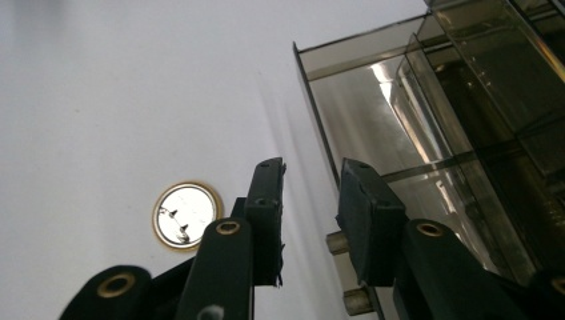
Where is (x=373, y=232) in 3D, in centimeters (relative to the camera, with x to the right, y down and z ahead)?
(2.2, 1.8, 7.0)

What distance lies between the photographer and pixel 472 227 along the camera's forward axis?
166mm

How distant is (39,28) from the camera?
0.832 ft

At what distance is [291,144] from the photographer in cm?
19.6

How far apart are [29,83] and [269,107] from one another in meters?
0.20

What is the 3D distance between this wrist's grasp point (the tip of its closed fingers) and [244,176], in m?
0.09

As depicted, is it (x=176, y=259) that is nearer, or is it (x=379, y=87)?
(x=176, y=259)

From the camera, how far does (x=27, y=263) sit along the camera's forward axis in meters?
0.18

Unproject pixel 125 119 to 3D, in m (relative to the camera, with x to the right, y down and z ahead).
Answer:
(-0.116, -0.030, 0.214)

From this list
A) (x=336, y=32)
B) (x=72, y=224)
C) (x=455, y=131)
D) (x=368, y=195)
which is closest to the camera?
(x=368, y=195)

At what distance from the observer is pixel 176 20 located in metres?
0.24

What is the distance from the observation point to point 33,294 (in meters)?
0.17

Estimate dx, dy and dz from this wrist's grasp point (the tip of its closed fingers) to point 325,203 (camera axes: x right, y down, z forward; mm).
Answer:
(18, 20, 68)

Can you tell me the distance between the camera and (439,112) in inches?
6.96

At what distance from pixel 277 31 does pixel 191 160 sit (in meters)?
0.12

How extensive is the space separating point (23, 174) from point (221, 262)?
0.751 feet

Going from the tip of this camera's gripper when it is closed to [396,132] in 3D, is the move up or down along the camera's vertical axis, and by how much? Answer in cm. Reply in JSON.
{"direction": "up", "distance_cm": 2.5}

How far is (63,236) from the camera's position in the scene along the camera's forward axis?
0.609ft

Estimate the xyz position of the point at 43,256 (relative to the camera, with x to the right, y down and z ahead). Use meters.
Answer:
(-0.151, 0.061, 0.182)

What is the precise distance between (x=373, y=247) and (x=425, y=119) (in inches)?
5.87

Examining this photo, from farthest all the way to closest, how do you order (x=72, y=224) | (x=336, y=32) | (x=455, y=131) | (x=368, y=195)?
(x=336, y=32) > (x=72, y=224) > (x=455, y=131) > (x=368, y=195)

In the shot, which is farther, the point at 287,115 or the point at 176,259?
the point at 287,115

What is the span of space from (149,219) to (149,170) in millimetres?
34

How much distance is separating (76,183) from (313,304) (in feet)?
0.58

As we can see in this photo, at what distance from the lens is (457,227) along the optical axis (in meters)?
0.17

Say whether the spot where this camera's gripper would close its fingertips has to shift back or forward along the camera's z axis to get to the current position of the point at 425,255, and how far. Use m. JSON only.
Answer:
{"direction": "back", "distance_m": 0.054}
